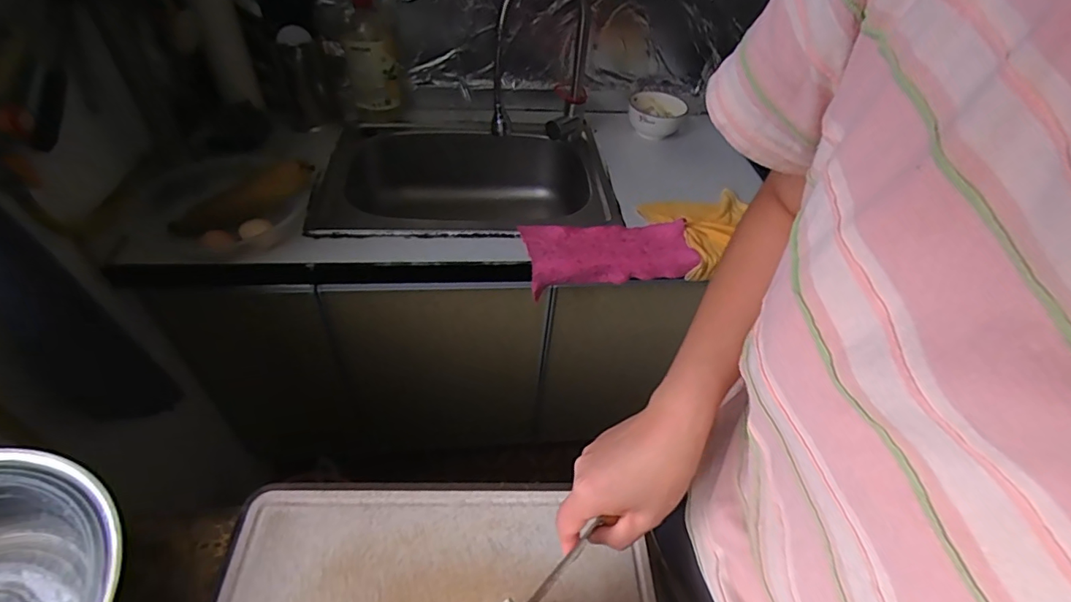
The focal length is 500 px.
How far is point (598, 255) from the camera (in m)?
0.830
